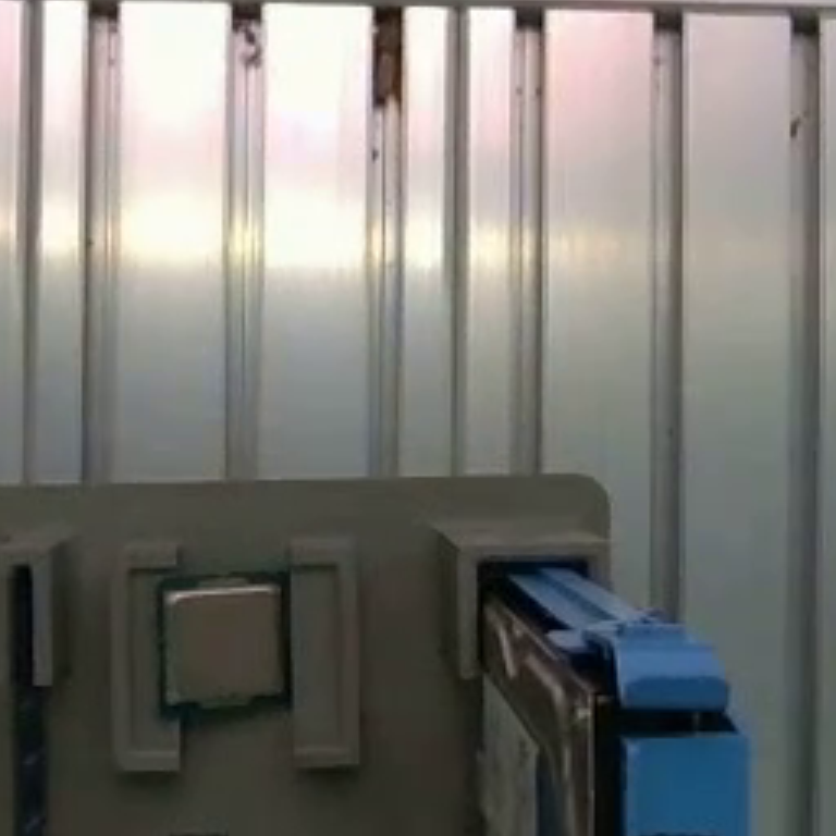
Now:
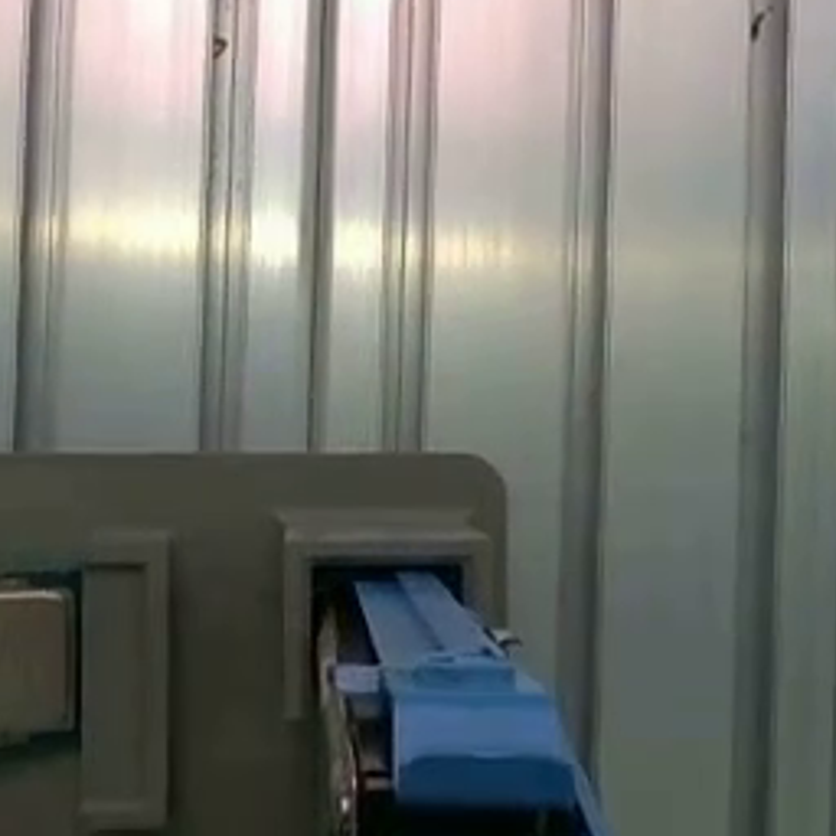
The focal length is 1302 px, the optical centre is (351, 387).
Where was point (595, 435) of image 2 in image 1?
[675, 454]
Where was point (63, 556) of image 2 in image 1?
[271, 560]
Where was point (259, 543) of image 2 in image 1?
[423, 547]
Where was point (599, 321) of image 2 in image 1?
[676, 363]
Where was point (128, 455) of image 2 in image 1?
[319, 478]
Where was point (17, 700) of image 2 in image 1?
[243, 670]
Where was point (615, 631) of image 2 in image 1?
[694, 606]
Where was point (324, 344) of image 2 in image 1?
[464, 388]
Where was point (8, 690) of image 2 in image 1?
[236, 661]
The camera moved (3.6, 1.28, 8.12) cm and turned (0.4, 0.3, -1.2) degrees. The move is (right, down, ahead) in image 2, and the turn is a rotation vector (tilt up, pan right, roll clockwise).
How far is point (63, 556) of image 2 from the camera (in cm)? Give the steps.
Same point in image 1: (271, 560)
Lens distortion: small
Without the rotation = (271, 560) rotated by (-0.4, -0.3, 1.2) degrees = (260, 568)
Shift in x = 260 - 63 = 197 px
Pixels from centre = 260 - 351 = -91 px
Depth = (focal length * move right - pixels from centre * move ahead) / shift = (1302 * 3.6 - (-91) * 8.12) / 197 = (4687.2 - (-738.92)) / 197 = 5426.12 / 197 = 27.5 cm
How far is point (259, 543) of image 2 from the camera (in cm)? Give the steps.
Same point in image 1: (423, 547)
Lens distortion: small
Without the rotation = (423, 547) rotated by (-0.4, -0.3, 1.2) degrees = (413, 558)
Shift in x = 413 - 259 = 154 px
Pixels from centre = 413 - 351 = 62 px
Depth = (focal length * move right - pixels from centre * move ahead) / shift = (1302 * 3.6 - 62 * 8.12) / 154 = (4687.2 - 503.44) / 154 = 4183.76 / 154 = 27.2 cm
